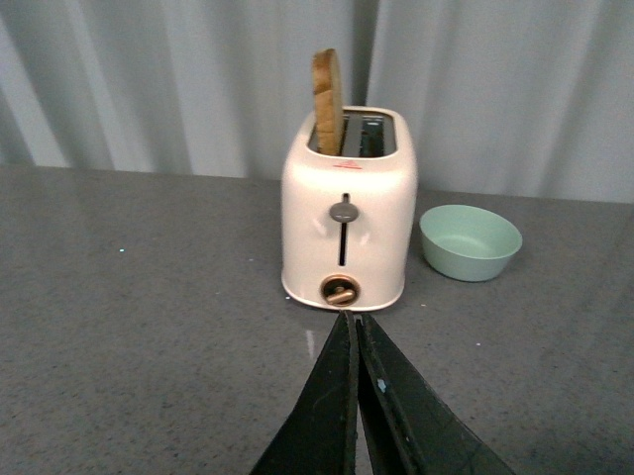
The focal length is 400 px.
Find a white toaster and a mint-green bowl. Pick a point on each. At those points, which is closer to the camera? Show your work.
White toaster: at (349, 203), depth ≈ 32.6 cm
Mint-green bowl: at (470, 242), depth ≈ 53.4 cm
Comparison: 32.6 < 53.4
Answer: white toaster
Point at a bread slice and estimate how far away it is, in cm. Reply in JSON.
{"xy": [327, 78], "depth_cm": 36.3}
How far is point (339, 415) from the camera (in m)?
0.064
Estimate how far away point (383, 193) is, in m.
0.335
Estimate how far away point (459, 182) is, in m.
0.672
